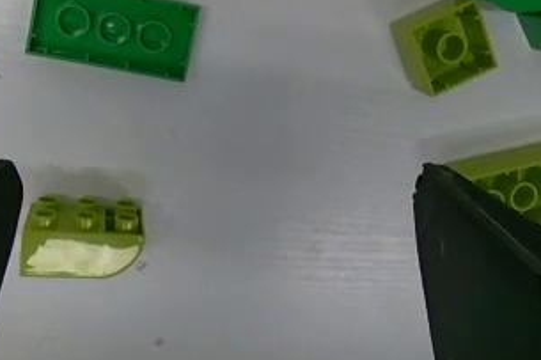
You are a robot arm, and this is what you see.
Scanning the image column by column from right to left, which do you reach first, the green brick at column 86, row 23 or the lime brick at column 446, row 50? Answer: the lime brick
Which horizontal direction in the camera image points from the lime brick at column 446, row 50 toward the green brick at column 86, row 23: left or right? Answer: left
